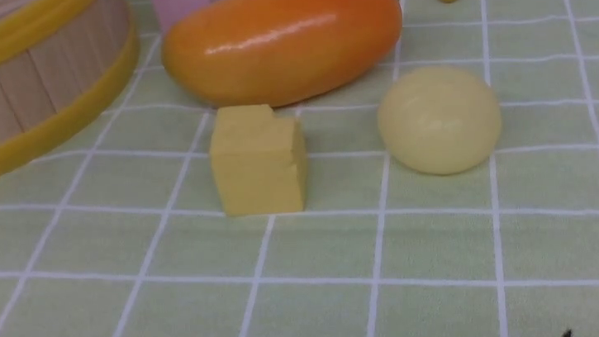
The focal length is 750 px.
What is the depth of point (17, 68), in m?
0.35
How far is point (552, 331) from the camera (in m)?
0.27
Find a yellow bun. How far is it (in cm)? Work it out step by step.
Location: (439, 120)
Edges: (377, 120), (501, 120)
Span in pixels = 501 - 377 = 124 px
Actual span ≈ 5.4 cm
Distance = focal length * actual span / span in pixels = 750 * 5.4 / 124 = 32.7 cm
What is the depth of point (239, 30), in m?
0.36
